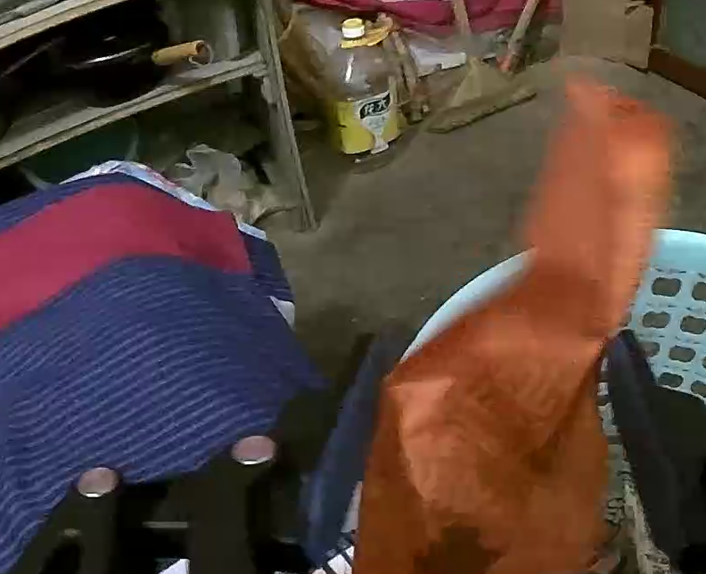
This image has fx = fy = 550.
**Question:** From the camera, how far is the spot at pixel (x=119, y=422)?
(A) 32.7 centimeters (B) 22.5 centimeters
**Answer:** B

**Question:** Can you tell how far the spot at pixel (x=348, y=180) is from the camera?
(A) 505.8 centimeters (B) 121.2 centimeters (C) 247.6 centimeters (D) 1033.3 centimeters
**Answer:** B

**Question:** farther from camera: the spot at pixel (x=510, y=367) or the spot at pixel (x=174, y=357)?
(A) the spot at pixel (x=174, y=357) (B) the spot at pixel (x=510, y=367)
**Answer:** A

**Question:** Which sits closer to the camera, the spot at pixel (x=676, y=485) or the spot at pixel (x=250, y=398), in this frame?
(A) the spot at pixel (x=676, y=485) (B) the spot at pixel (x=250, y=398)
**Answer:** A

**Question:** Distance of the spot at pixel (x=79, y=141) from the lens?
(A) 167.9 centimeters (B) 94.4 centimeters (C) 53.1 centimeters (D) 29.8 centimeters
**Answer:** B

